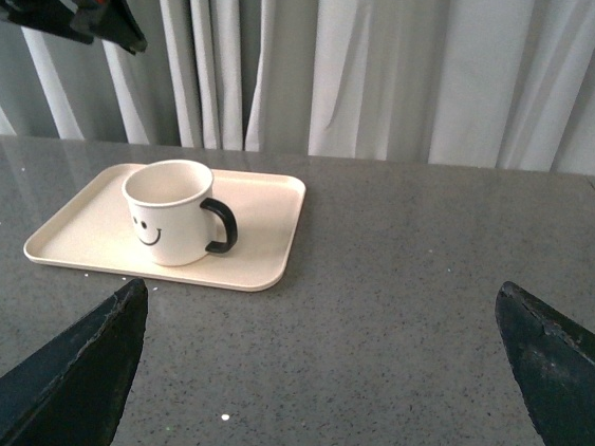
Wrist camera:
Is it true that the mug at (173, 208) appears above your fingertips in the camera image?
Yes.
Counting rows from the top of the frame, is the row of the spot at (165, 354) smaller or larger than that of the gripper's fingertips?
The row number is larger for the spot at (165, 354).
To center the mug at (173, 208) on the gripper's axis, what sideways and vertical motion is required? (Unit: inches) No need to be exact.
Go 5 in left and 6 in down.
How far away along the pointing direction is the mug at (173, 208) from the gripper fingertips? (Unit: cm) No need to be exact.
Approx. 28 cm.
